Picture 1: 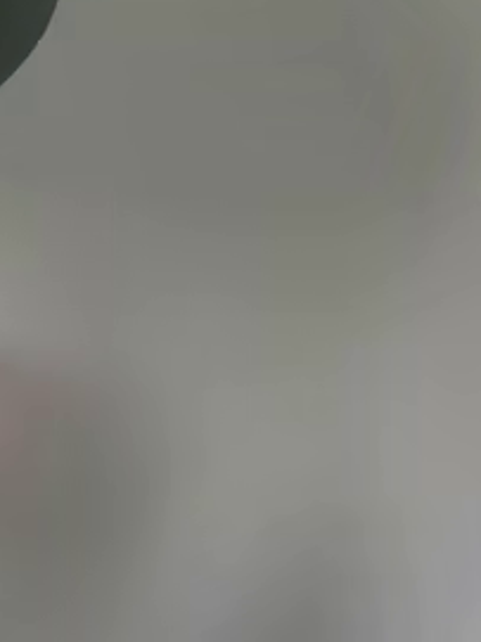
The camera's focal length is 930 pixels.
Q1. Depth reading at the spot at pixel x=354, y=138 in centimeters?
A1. Approximately 36.7 cm.

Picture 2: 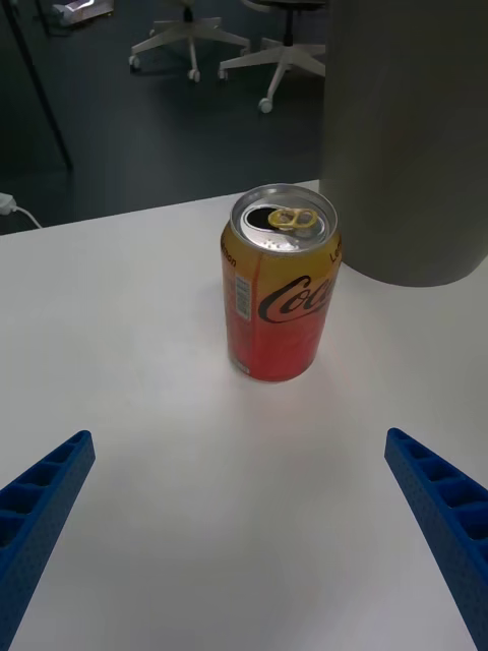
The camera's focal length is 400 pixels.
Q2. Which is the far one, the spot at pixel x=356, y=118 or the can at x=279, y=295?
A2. The spot at pixel x=356, y=118 is the more distant one.

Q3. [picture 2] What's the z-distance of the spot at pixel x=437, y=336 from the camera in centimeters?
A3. 30.6 cm or so.

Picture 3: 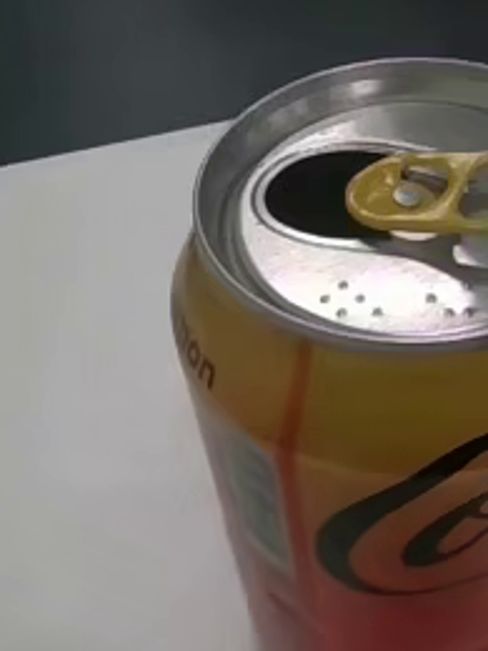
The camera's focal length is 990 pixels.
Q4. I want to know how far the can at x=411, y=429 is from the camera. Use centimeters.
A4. The camera is 11.2 cm from the can at x=411, y=429.

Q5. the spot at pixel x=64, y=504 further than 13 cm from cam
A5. yes

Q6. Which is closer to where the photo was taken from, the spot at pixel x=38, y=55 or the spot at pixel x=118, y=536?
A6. Closer: the spot at pixel x=118, y=536

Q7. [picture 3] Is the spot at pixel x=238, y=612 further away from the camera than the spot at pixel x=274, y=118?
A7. yes

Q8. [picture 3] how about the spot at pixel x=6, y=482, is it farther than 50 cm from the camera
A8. no

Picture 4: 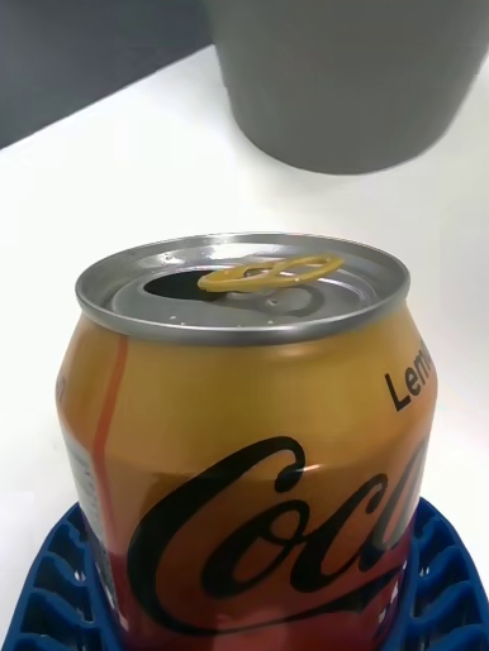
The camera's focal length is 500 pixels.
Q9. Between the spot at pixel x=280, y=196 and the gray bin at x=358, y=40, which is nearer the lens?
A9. Looks like the gray bin at x=358, y=40.

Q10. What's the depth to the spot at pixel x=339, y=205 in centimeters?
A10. It's 30.1 cm away.

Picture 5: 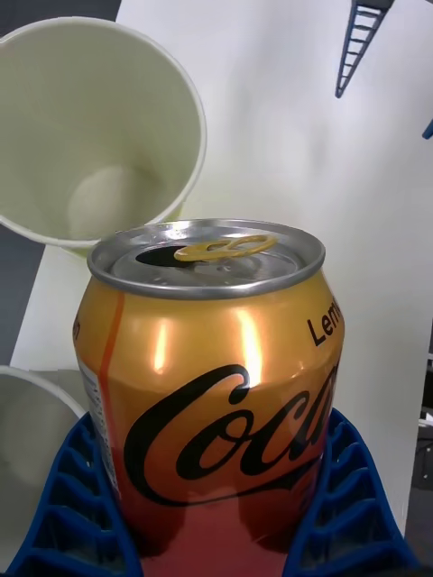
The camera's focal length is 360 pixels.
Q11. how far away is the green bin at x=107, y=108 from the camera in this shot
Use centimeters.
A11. The green bin at x=107, y=108 sits about 39.3 cm away.

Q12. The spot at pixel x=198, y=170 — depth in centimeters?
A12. Looks like 30.2 cm.

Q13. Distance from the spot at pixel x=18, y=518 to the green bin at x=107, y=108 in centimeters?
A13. Somewhere around 46.9 cm.

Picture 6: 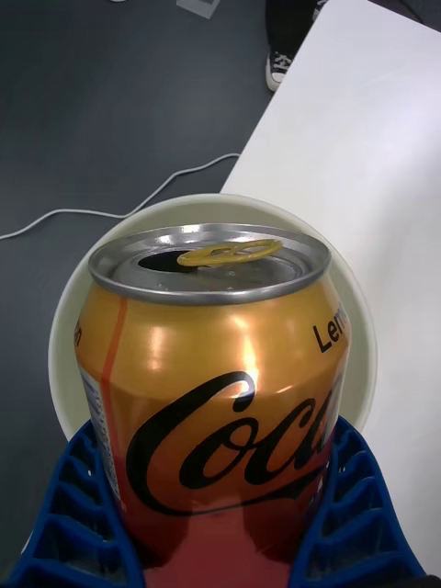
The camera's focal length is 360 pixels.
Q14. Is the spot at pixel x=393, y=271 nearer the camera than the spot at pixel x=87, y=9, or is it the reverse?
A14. The spot at pixel x=393, y=271 is nearer.

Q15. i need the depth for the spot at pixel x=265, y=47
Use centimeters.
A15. 141.5 cm.

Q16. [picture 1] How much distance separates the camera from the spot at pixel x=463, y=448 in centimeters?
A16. About 32.9 cm from the camera.

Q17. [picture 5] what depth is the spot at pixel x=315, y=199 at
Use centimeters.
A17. The spot at pixel x=315, y=199 sits about 57.8 cm away.

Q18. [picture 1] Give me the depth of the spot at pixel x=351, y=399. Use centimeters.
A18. Its depth is about 33.7 cm.

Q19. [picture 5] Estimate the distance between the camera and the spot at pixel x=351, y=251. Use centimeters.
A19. Roughly 57.5 cm from the viewpoint.

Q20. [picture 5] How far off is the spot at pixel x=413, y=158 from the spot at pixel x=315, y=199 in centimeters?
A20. Around 19.8 cm.

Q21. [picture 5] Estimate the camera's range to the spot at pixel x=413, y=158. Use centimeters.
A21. It's about 60.6 cm away.

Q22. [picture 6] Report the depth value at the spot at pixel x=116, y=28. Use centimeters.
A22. That's 144.6 cm.

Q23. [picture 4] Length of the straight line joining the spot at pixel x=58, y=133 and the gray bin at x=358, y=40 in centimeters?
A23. That's roughly 21.4 cm.

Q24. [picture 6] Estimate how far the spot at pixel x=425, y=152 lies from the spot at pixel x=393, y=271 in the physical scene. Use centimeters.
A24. About 17.2 cm, straight-line.

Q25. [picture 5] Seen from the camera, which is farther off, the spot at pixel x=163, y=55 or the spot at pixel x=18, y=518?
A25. The spot at pixel x=18, y=518 is farther.

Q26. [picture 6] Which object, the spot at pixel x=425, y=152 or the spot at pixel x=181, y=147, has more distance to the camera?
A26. Probably the spot at pixel x=181, y=147.

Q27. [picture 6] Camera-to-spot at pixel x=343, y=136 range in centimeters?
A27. Maybe 49.5 cm.

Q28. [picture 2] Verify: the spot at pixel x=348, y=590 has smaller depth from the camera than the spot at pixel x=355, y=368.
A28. yes

